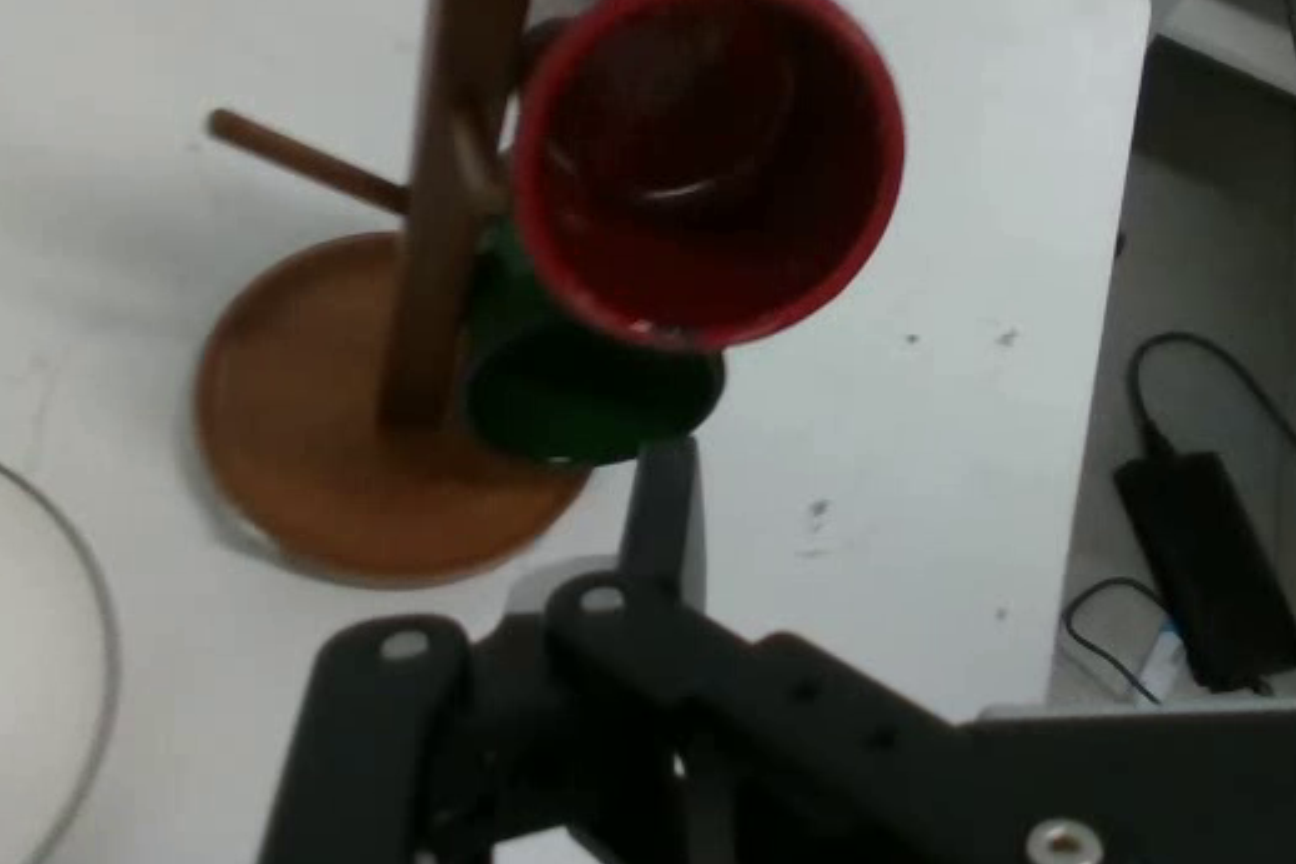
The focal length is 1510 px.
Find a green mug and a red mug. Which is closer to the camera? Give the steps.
Green mug: at (555, 393), depth ≈ 52.8 cm
Red mug: at (705, 158), depth ≈ 45.9 cm
Comparison: 45.9 < 52.8
Closer: red mug
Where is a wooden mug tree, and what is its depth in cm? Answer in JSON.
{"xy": [333, 433], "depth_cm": 55.0}
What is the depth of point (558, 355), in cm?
52.6
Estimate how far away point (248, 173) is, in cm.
61.9
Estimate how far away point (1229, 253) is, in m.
1.578
